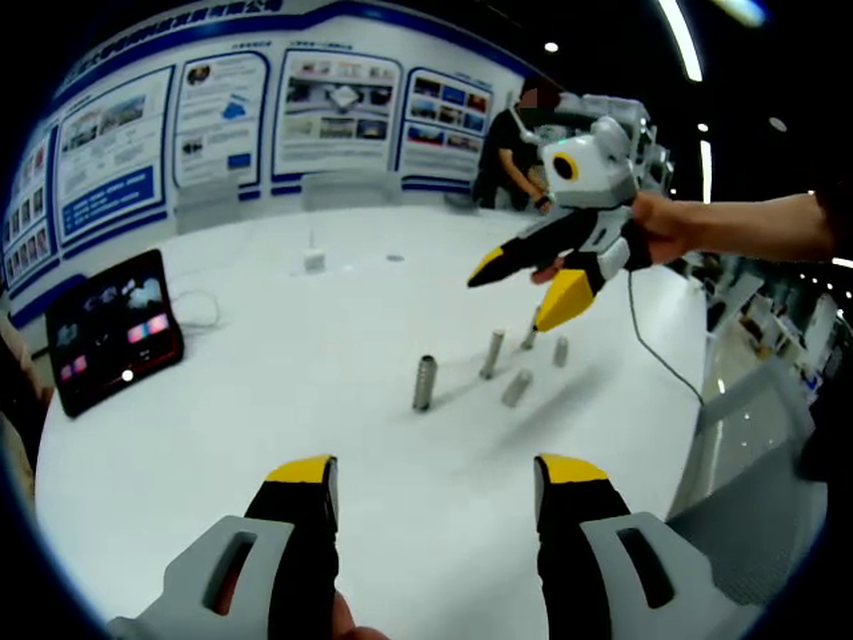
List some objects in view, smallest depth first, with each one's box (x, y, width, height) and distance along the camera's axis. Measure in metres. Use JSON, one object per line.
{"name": "metal cylinder", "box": [413, 355, 24, 57], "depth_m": 0.221}
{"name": "metal cylinder", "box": [501, 368, 32, 40], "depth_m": 0.269}
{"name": "metal cylinder", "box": [480, 329, 25, 51], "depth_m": 0.290}
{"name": "metal cylinder", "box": [553, 336, 16, 31], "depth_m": 0.339}
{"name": "gray chair", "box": [301, 171, 102, 40], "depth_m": 0.945}
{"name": "gray chair", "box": [444, 193, 34, 22], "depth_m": 1.073}
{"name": "blue white poster board", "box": [273, 49, 128, 132], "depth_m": 1.529}
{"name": "blue white poster board", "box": [399, 68, 93, 113], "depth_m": 2.073}

